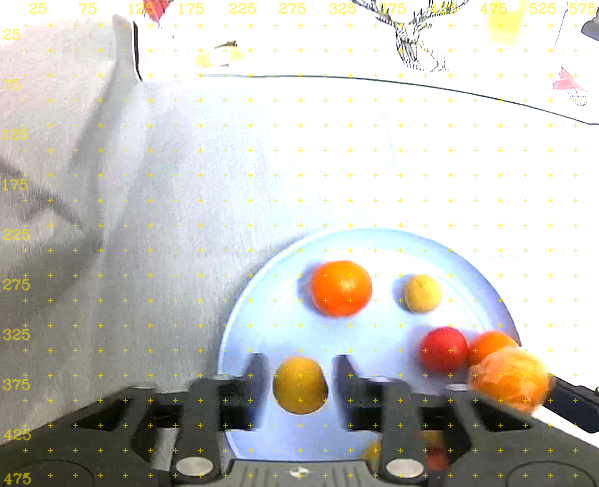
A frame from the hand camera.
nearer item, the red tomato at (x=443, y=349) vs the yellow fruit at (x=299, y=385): the yellow fruit
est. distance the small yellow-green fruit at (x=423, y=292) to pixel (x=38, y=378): 25 cm
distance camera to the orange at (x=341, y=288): 20 cm
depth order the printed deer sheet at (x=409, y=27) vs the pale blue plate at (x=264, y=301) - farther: the printed deer sheet
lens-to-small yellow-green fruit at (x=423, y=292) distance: 21 cm
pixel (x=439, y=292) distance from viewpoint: 22 cm
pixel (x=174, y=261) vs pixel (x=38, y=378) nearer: pixel (x=38, y=378)
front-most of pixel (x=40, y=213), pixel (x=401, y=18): pixel (x=40, y=213)
